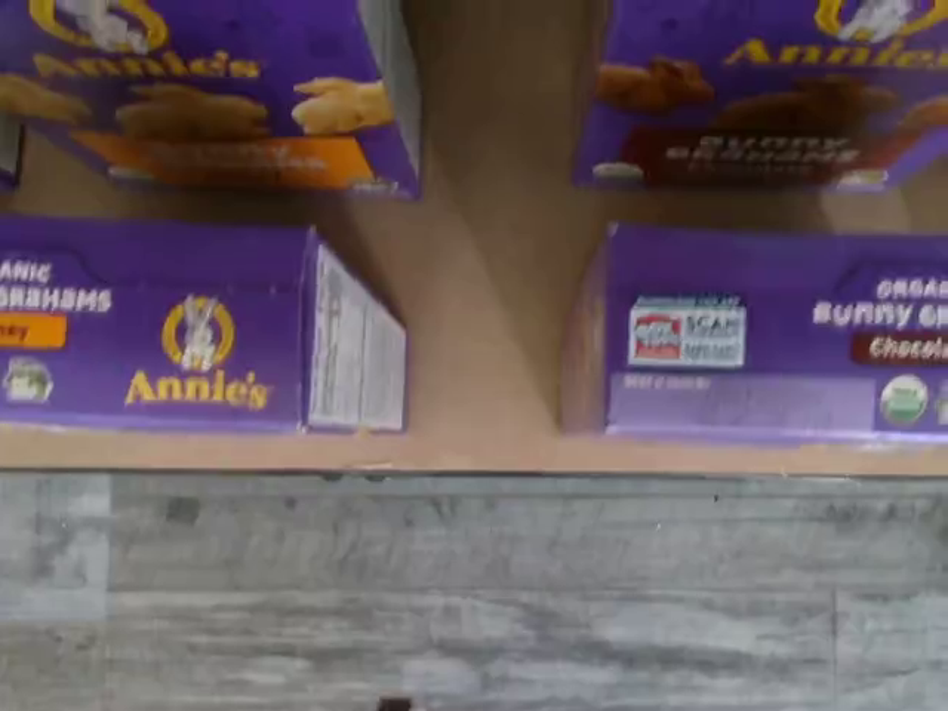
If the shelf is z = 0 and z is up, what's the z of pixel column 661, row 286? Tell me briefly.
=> It's 20.1 cm up.
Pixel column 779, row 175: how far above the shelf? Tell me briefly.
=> It's 2.4 cm up.
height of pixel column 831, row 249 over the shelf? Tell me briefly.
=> Its height is 20.1 cm.
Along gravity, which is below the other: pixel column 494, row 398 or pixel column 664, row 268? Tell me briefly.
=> Pixel column 494, row 398 is lower.
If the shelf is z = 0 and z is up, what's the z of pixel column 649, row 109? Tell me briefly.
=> Its height is 9.5 cm.
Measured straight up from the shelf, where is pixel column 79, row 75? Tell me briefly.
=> It's 13.1 cm up.
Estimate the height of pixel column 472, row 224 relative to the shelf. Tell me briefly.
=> Its height is 0.0 cm.
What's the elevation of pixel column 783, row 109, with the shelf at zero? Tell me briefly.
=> Its height is 9.7 cm.
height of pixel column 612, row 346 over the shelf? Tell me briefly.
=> Its height is 20.1 cm.
